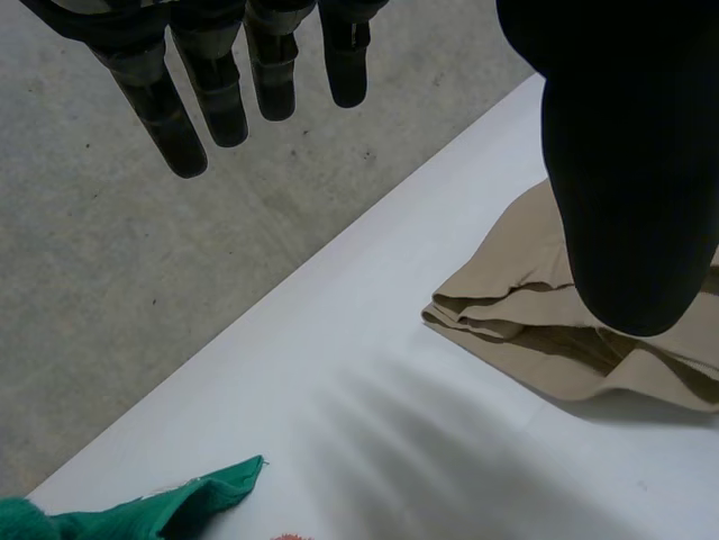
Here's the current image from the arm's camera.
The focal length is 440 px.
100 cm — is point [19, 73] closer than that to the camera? Yes
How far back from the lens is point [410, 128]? Roughly 80.3 cm
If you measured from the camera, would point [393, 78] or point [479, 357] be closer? Point [479, 357]
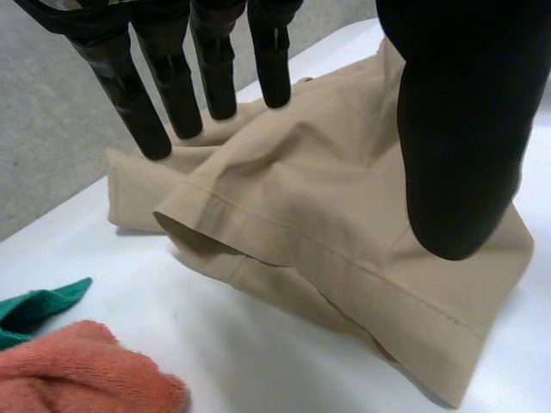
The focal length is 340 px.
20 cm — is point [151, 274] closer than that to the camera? No
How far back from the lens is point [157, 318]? Roughly 26.5 cm
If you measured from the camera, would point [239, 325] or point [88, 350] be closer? Point [88, 350]
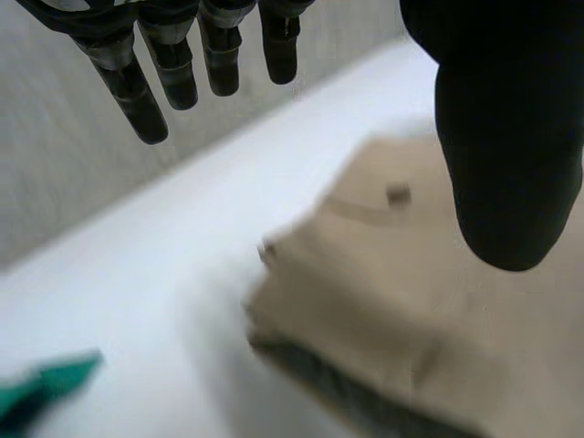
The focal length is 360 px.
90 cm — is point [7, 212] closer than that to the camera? Yes
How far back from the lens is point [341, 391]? Roughly 21.3 cm
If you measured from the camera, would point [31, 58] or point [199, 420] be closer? Point [199, 420]
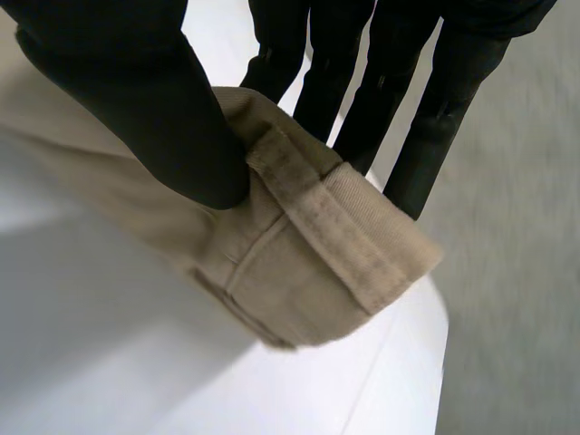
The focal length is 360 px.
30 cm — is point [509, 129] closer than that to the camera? No
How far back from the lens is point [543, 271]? Roughly 57.5 cm
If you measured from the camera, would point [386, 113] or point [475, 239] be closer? Point [386, 113]
